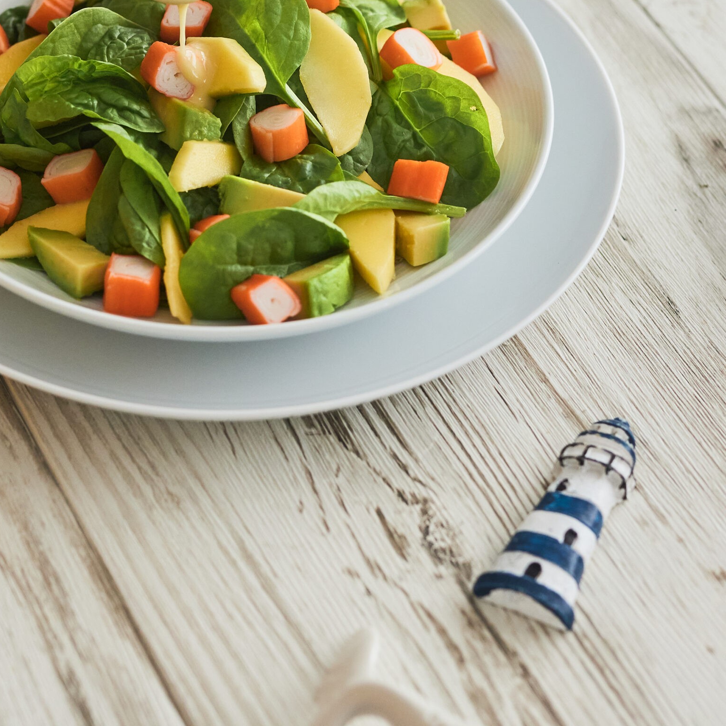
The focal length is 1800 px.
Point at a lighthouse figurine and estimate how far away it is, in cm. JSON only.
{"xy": [563, 528], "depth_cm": 50.5}
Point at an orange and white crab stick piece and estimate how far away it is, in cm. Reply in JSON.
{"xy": [266, 299], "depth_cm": 51.7}
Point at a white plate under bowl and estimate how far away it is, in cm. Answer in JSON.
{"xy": [234, 369], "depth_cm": 53.1}
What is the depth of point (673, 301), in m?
0.577
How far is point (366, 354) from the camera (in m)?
0.531
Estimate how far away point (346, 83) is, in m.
0.571
